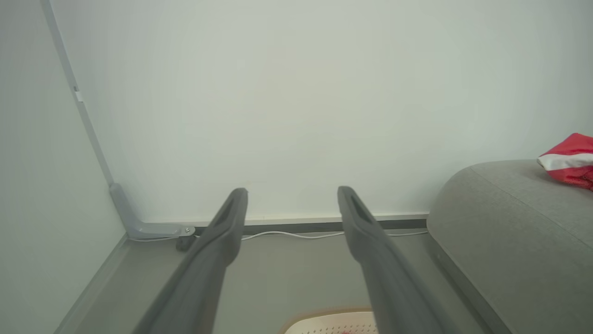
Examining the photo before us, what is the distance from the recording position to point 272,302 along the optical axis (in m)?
0.612

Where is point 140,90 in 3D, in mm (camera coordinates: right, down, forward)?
(-409, -222, 566)

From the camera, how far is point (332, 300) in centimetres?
62.0

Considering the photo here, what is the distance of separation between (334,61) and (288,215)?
51.6 centimetres

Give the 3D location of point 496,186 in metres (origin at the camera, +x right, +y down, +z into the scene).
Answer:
(0.459, 0.024, 0.512)

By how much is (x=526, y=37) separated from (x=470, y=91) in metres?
0.189

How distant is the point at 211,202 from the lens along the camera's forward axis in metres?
0.766

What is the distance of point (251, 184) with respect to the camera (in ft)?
2.431

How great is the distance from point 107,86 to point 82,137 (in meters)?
0.145

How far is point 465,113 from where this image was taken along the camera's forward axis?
2.218ft

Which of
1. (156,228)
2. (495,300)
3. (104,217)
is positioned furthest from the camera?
(156,228)

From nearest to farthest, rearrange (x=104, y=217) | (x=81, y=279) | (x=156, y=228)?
(x=81, y=279), (x=104, y=217), (x=156, y=228)

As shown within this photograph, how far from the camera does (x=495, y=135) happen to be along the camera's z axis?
0.725 m

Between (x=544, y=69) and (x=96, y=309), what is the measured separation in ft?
4.709

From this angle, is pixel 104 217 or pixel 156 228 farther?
pixel 156 228

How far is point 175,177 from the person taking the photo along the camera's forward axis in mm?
705

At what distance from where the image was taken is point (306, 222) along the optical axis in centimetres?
82.5

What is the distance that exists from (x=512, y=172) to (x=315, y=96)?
0.522 m

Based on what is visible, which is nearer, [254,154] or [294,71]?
[294,71]

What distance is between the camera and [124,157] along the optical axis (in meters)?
0.655

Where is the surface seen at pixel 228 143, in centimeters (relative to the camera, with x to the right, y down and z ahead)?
(-20.7, -9.8, 66.3)

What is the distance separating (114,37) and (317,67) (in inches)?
19.25
